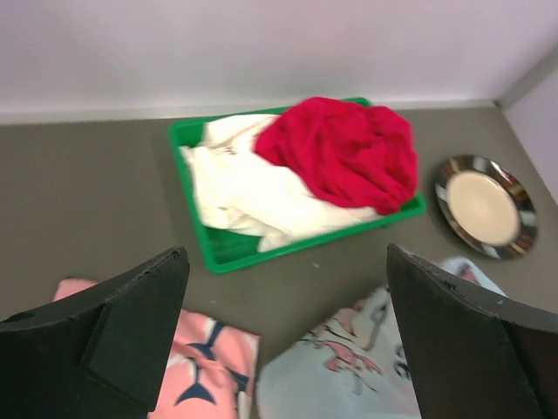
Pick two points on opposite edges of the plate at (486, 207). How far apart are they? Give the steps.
Real size ≈ 22.2 cm
Edge pixels: (446, 161), (527, 251)
Size in pixels = sqrt((527 - 446)^2 + (251 - 161)^2) = 121 px
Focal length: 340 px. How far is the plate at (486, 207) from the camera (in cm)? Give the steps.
Depth = focal length * real size / size in pixels = 340 * 22.2 / 121 = 62.4 cm
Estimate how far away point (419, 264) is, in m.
0.12
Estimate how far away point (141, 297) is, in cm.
10.2
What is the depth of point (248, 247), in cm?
52.4
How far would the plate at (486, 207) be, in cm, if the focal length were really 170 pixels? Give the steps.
Depth = focal length * real size / size in pixels = 170 * 22.2 / 121 = 31.2 cm
